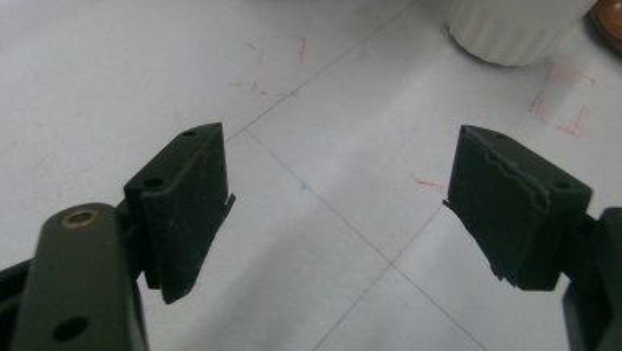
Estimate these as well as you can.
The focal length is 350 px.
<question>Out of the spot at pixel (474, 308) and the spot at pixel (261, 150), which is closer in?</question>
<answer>the spot at pixel (474, 308)</answer>
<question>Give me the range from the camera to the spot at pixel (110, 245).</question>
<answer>6.5 centimetres</answer>
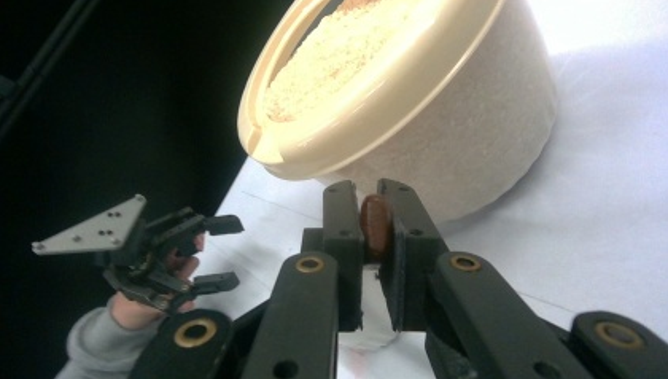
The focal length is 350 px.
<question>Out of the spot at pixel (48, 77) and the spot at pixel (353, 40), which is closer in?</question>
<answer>the spot at pixel (353, 40)</answer>
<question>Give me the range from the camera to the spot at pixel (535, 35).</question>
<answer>19.0 centimetres</answer>
